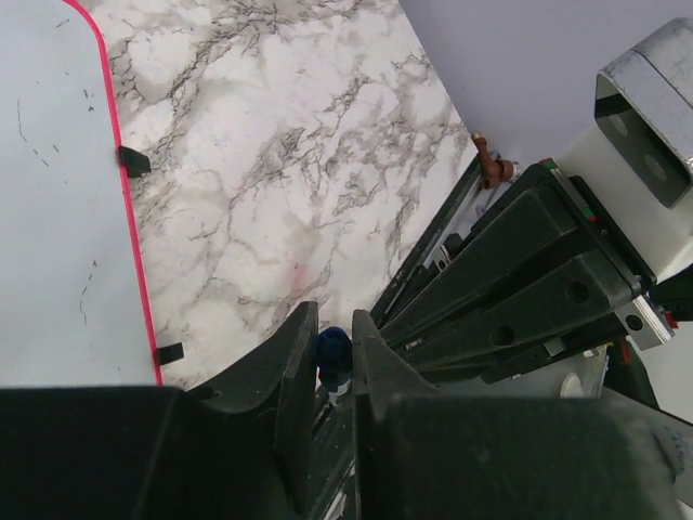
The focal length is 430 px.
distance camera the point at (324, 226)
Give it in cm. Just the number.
47.3
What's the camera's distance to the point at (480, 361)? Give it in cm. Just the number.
19.8
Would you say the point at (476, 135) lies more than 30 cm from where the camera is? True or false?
true
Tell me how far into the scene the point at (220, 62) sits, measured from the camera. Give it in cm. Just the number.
41.0
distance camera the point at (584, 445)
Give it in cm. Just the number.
3.1
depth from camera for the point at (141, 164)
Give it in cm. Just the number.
32.4
